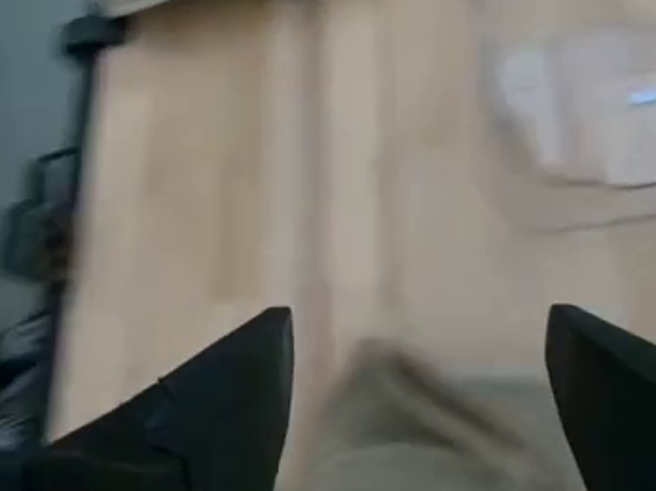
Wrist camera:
Q: Which direction and how far sideways to align the fingertips with the beige cloth at pixel (440, 480)? I need it in centimeters.
A: Right 3.7 cm.
Q: What is the depth value of the beige cloth at pixel (440, 480)? I need it in centimeters.
A: 35.0 cm.
Q: Up or down relative to the camera picture to get the arm pointing at the beige cloth at pixel (440, 480)?
A: Down.
